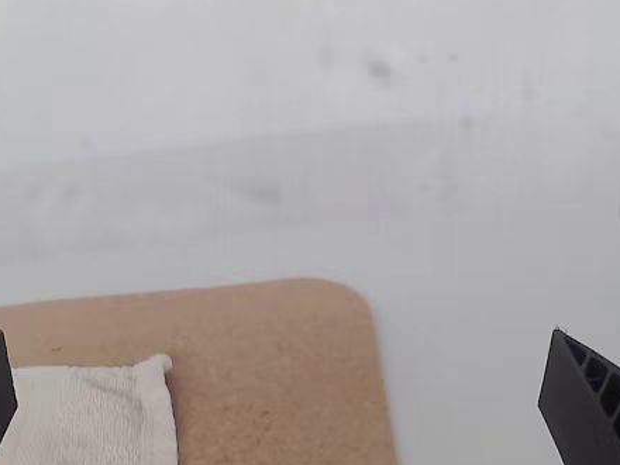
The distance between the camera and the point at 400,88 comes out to 73.8 centimetres.
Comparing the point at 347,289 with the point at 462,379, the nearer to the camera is the point at 462,379.
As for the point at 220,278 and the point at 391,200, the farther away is the point at 391,200.
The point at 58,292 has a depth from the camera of 46.7 centimetres.
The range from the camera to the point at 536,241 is 47.2 centimetres.
